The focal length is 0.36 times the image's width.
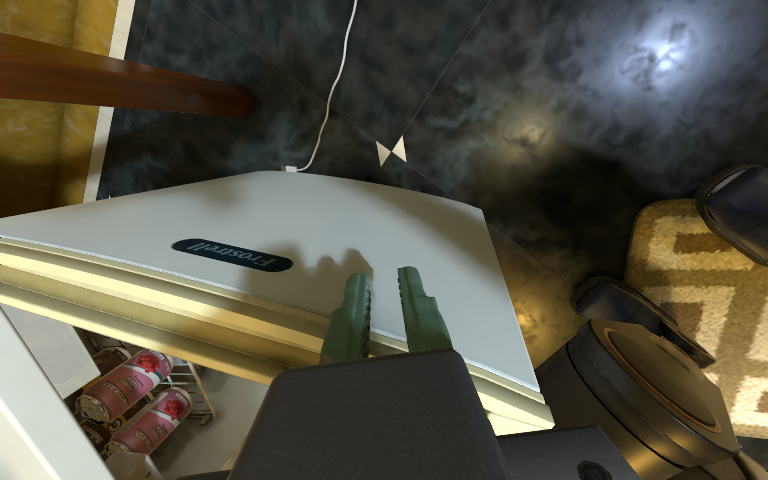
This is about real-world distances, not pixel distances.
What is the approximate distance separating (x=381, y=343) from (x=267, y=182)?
0.403 m

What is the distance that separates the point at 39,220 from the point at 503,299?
0.409m

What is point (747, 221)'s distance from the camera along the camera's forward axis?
441 mm

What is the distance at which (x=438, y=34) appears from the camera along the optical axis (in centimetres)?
50.1

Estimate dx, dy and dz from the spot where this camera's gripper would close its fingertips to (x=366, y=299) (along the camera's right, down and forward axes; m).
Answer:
(-0.008, 0.004, -0.025)

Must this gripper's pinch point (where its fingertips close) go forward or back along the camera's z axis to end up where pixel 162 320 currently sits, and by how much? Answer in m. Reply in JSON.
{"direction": "forward", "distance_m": 0.031}

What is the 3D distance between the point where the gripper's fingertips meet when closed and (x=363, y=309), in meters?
0.041

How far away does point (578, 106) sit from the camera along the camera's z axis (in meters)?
0.489

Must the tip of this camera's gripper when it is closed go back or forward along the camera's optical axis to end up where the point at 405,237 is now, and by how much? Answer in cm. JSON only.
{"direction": "forward", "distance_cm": 15.4}

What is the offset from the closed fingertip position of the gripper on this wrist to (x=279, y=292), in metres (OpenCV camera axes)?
(-0.067, 0.009, 0.023)

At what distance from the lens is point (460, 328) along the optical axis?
0.190 m

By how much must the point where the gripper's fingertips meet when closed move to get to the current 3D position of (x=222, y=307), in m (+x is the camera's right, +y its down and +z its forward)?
(-0.093, 0.014, 0.002)

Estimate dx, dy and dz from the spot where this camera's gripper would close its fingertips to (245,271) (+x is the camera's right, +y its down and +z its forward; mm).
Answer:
(-98, -2, 40)

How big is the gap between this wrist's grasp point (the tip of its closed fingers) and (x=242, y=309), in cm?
8.3

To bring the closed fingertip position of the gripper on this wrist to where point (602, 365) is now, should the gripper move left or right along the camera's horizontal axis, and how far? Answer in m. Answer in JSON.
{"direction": "right", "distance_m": 0.165}

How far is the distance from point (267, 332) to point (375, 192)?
36.3cm

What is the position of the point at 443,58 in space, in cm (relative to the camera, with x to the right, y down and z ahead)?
(10.3, -31.6, 51.1)

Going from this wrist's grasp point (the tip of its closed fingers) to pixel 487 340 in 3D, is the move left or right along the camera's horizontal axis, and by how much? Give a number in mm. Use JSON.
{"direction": "right", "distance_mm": 65}

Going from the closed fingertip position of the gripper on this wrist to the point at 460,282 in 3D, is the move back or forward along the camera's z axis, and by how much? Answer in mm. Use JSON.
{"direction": "forward", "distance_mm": 82}

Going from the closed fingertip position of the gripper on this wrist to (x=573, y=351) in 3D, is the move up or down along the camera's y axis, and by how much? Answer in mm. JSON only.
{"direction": "down", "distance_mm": 71}
